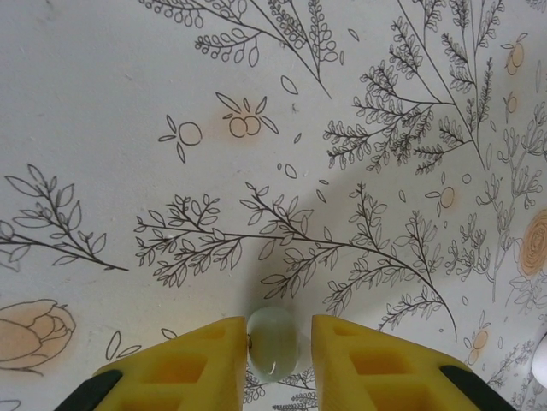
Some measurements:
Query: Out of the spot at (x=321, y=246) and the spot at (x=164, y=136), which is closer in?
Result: spot at (x=164, y=136)
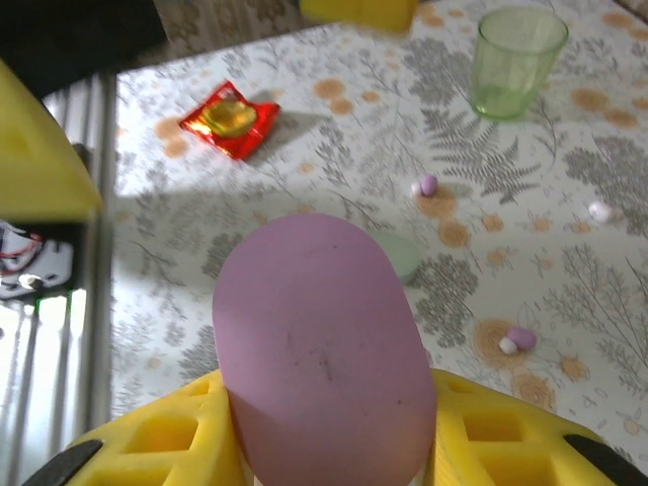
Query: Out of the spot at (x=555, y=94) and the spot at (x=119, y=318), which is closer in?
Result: spot at (x=119, y=318)
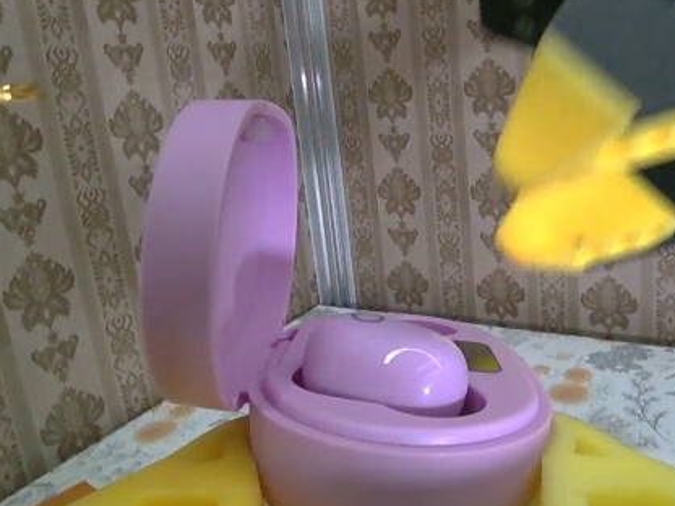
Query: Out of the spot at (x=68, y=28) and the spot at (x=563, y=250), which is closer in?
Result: spot at (x=563, y=250)
